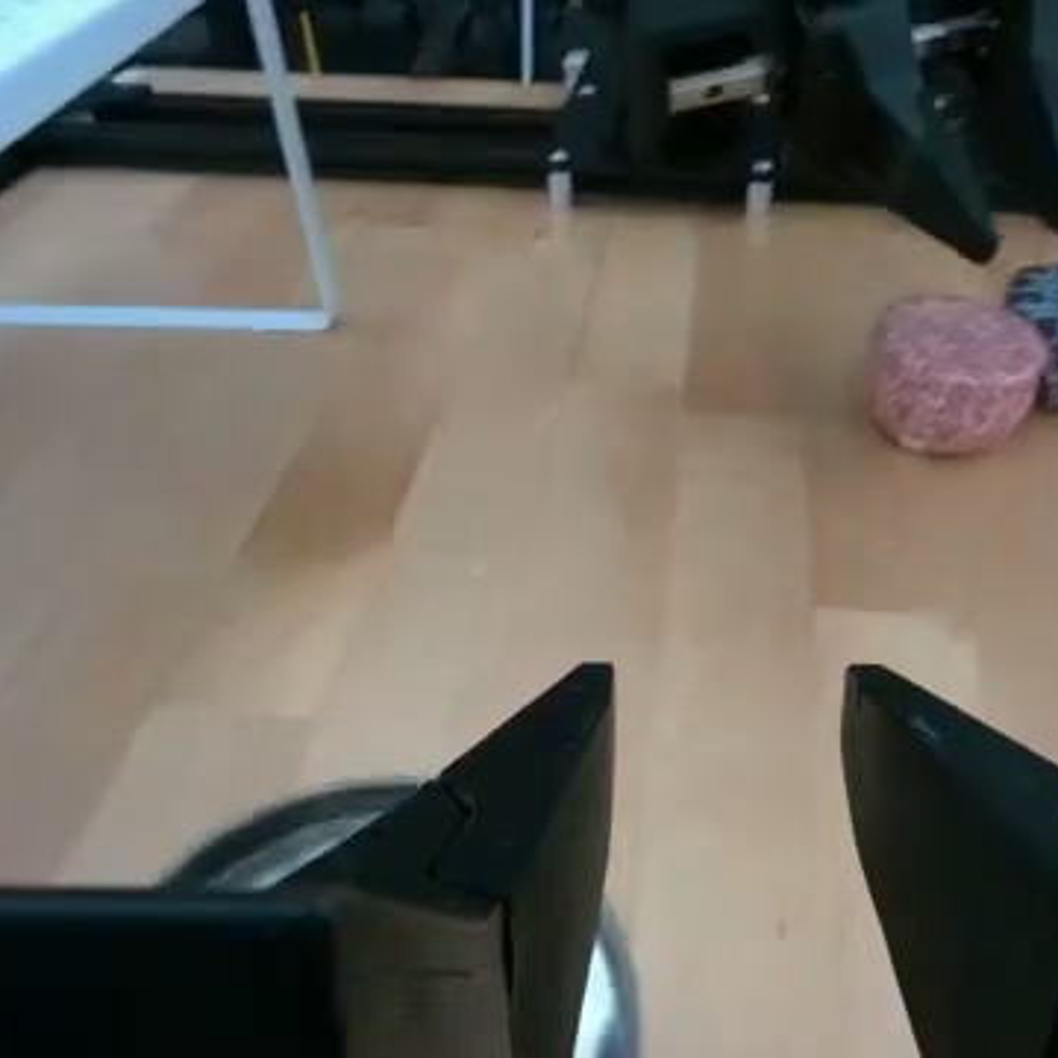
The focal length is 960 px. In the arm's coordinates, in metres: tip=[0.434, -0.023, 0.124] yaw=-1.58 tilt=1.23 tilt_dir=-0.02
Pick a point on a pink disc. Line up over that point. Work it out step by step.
Pink disc: at (956, 371)
Going straight down, the gripper lands: below the picture
Gap right in the picture: about 0.103 m
Gap up in the picture: about 0.224 m
Picture right, in the arm's axes = (cos(yaw), sin(yaw)) = (cos(-1.58), sin(-1.58)) = (-0.009, -1.000)
Picture up, in the arm's axes = (-sin(yaw), cos(yaw)) = (1.000, -0.009)
Move = gap right * picture right + gap up * picture up = 0.103 * (-0.009, -1.000) + 0.224 * (1.000, -0.009) = (0.223, -0.105) m
Goal = tip + move = (0.434, -0.023) + (0.223, -0.105) = (0.657, -0.128) m
Length of the move = sqrt(0.223^2 + (-0.105)^2) = 0.246 m
Lined up to begin with (within 0.02 m)? 0.246 >= 0.02, so no
